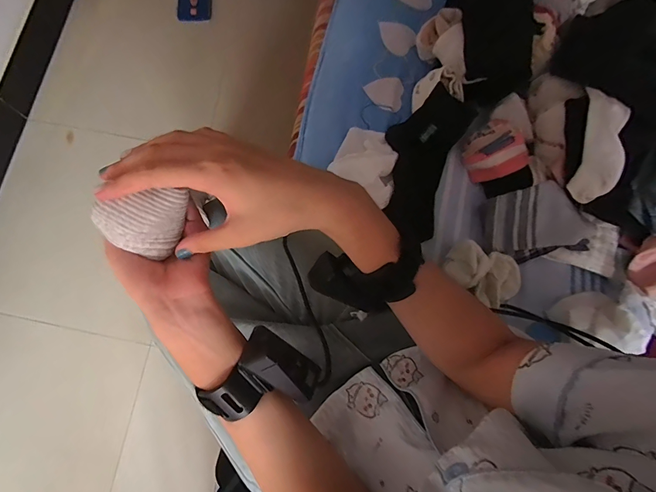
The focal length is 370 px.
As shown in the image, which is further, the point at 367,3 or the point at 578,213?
the point at 367,3

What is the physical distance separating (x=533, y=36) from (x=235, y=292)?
51.0 cm

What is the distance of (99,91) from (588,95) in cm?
127.8

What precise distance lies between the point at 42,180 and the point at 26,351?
498 millimetres

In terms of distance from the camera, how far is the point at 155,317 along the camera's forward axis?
26.7 cm

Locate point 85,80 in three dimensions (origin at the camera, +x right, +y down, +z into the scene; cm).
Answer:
(-78.8, -53.5, 113.3)

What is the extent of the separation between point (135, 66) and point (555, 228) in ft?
4.23

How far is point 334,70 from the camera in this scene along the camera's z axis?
23.21 inches

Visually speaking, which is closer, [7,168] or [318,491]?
[318,491]

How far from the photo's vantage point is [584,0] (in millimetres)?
531

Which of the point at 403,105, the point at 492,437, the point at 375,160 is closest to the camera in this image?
the point at 492,437

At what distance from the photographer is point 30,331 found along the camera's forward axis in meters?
0.95

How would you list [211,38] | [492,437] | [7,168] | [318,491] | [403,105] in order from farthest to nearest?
[211,38]
[7,168]
[403,105]
[318,491]
[492,437]

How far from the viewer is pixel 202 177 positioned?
24.0 centimetres

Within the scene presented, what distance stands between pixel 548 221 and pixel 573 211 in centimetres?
3.6

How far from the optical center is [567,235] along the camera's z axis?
0.53 metres

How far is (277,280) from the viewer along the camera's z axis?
46.1cm

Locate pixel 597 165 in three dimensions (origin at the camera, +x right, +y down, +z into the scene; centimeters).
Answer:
(32.3, -9.7, 48.0)

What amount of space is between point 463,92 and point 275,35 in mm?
982

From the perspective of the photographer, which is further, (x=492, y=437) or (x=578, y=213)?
(x=578, y=213)

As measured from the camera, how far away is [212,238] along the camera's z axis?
26.8 cm

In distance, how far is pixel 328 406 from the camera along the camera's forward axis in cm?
39.2

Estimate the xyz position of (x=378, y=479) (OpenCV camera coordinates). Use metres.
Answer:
(0.046, 0.219, 0.353)
